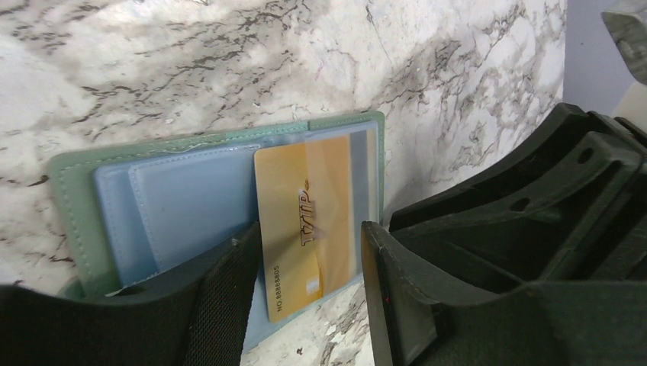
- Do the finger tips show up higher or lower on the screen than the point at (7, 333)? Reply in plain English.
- The finger tips are higher in the photo.
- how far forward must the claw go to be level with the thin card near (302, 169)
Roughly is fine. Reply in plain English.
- The approach depth from the fingertips to the thin card near (302, 169) is about 0.03 m.
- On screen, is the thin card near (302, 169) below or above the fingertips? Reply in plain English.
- In the image, the thin card near (302, 169) is above the fingertips.
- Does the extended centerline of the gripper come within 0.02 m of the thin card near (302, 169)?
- Yes
